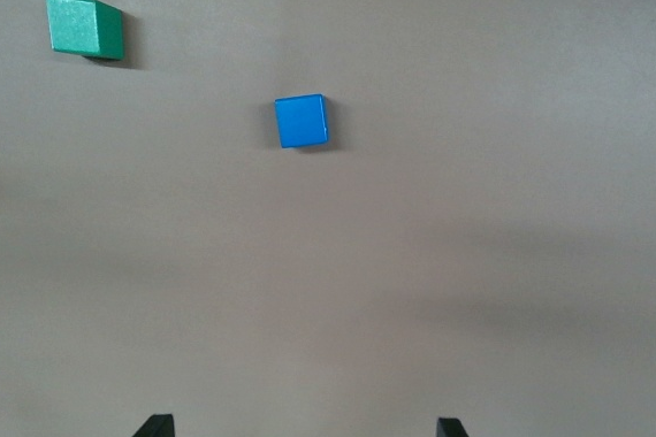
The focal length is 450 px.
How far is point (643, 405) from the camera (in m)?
0.622
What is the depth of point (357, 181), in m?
0.526
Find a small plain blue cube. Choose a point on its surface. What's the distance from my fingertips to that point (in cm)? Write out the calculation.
Where the fingertips would meet: pixel (310, 428), depth ≈ 16.4 cm
Small plain blue cube: pixel (299, 114), depth ≈ 46.0 cm
Ahead = object depth − fingertip depth = 46.0 − 16.4 = 29.6 cm
Right of the fingertips ≈ -3.1 cm
Down from the fingertips ≈ -21.7 cm
Straight-line distance = √(ahead² + right² + down²) = √(29.6² + (-3.1)² + (-21.7)²) = 36.8 cm
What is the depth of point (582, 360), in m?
0.601
